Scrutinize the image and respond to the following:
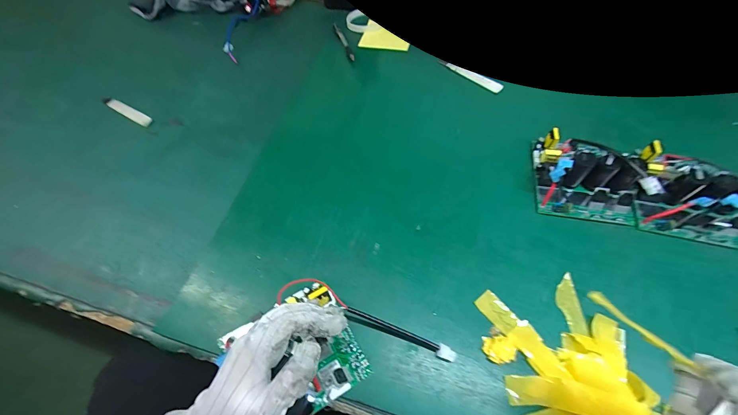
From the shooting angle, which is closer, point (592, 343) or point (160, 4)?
point (592, 343)

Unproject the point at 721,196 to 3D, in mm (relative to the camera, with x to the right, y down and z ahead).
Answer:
(443, -13, 395)

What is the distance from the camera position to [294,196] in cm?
47.1

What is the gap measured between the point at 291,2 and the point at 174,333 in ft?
2.589

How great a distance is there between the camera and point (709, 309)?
1.213ft

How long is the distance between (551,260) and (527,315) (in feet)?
0.277

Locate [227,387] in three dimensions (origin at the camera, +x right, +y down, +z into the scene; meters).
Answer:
(-0.104, 0.133, 0.233)

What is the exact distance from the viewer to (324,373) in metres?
0.340

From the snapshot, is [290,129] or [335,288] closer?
[335,288]

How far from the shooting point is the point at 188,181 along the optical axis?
0.496 m

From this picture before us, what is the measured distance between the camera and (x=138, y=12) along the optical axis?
79.1 cm

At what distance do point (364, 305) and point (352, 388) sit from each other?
89 mm

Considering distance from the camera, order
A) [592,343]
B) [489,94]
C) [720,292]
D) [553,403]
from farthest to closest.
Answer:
[489,94]
[720,292]
[592,343]
[553,403]

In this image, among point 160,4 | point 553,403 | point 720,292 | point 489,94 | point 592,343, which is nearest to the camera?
point 553,403

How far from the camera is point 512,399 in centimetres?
32.4

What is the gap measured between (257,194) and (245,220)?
0.144 feet

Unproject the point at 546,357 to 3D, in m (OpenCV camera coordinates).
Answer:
(0.193, 0.163, 0.342)

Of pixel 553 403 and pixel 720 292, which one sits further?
pixel 720 292

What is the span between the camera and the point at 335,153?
1.726ft

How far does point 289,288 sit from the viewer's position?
1.205 ft

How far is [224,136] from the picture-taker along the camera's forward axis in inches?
23.39

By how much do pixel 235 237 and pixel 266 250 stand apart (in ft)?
0.158

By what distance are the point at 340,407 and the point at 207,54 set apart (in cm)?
74.5
